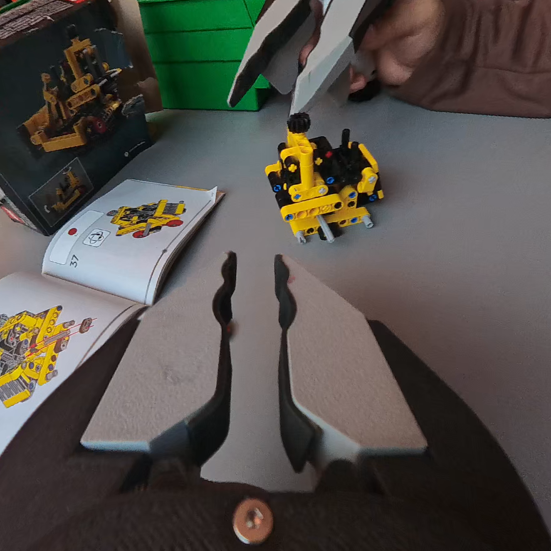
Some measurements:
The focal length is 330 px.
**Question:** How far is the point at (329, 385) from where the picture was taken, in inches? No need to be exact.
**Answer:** Estimated at 3 in.

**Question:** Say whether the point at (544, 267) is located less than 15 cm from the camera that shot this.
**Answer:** no

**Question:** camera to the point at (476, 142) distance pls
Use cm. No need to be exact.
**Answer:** Maybe 29 cm.

